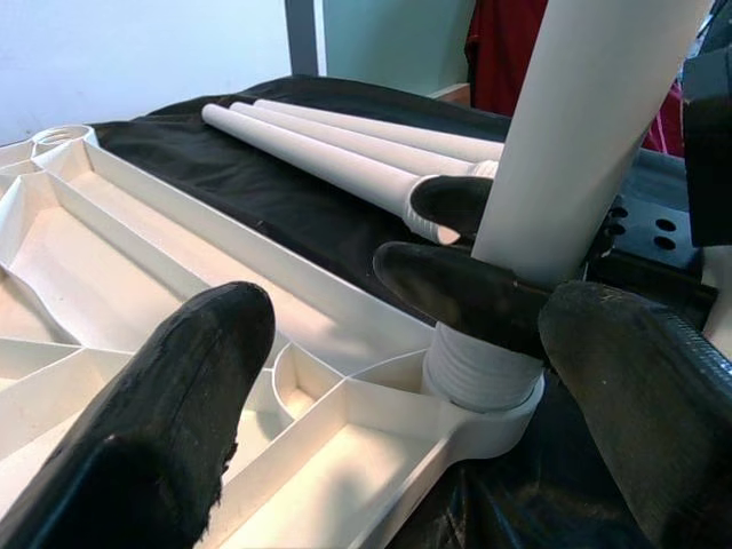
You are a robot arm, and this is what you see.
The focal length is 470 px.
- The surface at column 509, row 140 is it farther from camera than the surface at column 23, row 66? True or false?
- False
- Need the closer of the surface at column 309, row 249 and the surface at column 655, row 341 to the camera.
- The surface at column 655, row 341
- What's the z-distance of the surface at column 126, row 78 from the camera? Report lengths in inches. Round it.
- 25 inches
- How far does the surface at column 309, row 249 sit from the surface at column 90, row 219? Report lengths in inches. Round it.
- 7 inches
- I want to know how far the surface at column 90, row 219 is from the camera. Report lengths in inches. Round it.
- 13 inches
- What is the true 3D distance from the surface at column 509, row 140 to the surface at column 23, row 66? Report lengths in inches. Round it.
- 25 inches
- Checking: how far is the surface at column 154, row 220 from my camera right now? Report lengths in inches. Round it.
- 13 inches
